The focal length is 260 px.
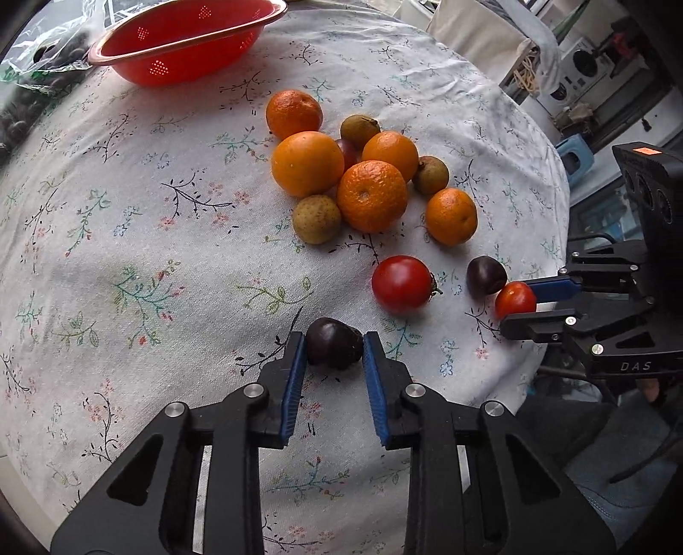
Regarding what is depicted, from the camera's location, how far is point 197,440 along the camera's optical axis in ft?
0.21

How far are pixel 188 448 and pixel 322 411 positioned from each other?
77 mm

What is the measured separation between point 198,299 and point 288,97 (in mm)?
129

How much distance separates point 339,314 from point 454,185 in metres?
0.14

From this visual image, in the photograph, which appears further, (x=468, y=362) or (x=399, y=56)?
(x=399, y=56)

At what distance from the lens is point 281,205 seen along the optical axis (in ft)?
0.49

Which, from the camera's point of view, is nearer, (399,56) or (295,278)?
(295,278)

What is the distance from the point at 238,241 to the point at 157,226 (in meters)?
0.05

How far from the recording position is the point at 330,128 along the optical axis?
17.4 centimetres

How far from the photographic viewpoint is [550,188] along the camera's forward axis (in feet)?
0.83

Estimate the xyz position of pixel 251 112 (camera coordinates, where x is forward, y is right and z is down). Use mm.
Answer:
(165, -62, -121)

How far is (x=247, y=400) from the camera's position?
0.07 metres

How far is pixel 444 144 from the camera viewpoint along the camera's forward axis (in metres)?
0.20

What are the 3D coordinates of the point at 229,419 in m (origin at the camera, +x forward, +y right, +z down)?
(0.065, -0.030, 0.043)

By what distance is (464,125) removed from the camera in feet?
0.74

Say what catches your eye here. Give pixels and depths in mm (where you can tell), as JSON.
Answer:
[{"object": "flowery tablecloth", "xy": [128, 239], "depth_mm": 117}, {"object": "red bowl", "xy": [188, 45]}, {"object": "dark plum", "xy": [334, 349], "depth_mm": 113}]

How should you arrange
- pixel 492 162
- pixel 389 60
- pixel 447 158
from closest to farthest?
pixel 447 158
pixel 492 162
pixel 389 60

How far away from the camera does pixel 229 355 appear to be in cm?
11.7
